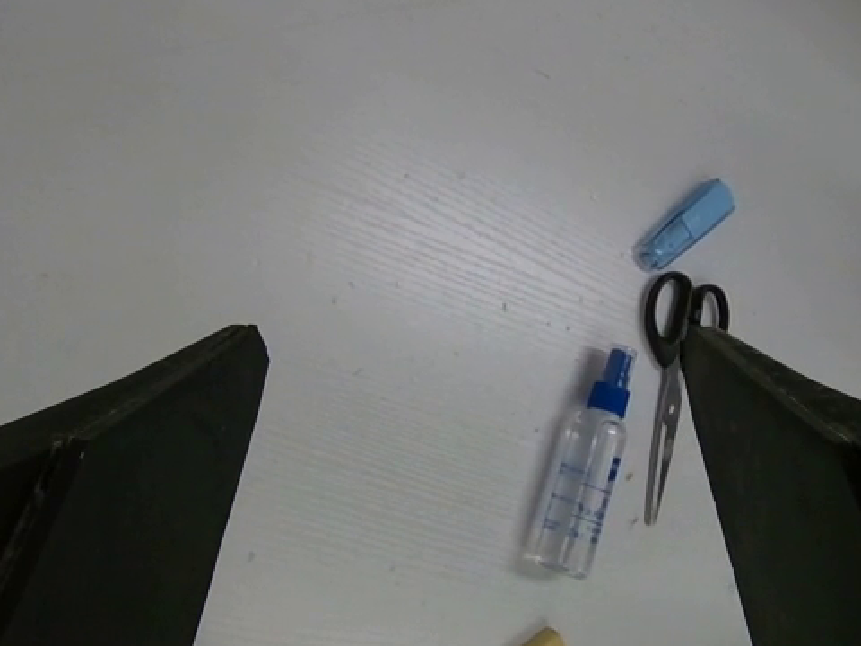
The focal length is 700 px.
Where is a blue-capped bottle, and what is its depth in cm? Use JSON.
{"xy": [564, 535], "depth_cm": 38.1}
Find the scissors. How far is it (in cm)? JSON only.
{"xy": [687, 302], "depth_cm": 45.3}
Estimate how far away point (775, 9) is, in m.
0.533
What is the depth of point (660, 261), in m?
0.446
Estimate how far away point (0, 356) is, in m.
0.297
